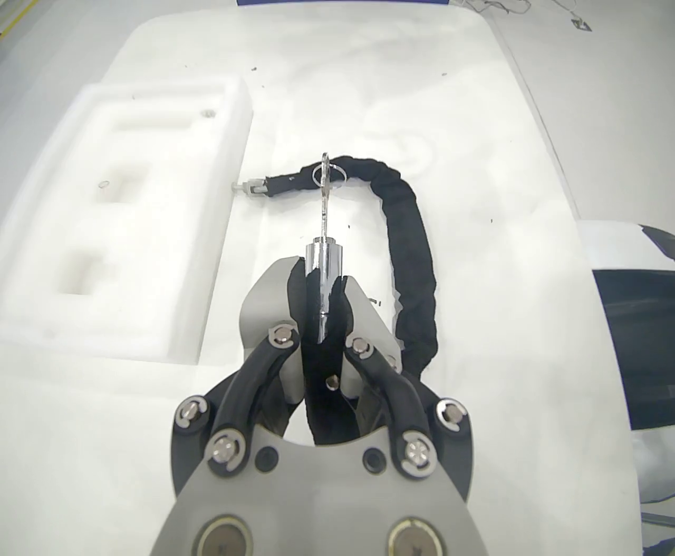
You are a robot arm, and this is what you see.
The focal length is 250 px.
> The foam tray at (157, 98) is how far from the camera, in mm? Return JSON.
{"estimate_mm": 276}
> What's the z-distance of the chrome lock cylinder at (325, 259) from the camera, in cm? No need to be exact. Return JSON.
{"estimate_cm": 13}
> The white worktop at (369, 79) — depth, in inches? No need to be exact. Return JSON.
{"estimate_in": 13}
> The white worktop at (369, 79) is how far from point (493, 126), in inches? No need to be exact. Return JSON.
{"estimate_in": 7}
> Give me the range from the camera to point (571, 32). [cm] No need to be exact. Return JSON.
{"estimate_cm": 39}
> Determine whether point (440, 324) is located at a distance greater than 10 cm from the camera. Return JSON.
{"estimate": true}
